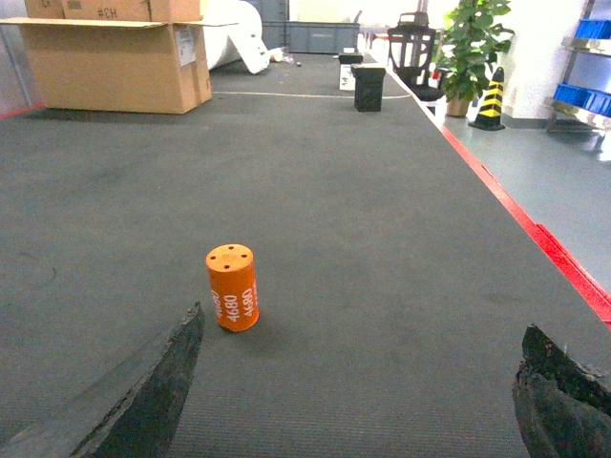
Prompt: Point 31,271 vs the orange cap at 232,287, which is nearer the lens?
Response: The orange cap at 232,287 is nearer the lens.

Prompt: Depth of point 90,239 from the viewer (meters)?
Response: I'd say 0.544 m.

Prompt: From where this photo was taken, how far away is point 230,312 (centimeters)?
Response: Looks like 37.6 cm.

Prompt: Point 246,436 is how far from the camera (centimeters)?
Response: It's 30.2 cm away.

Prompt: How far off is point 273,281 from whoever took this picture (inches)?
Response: 18.2 in from the camera.

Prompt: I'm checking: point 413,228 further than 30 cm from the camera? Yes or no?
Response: yes

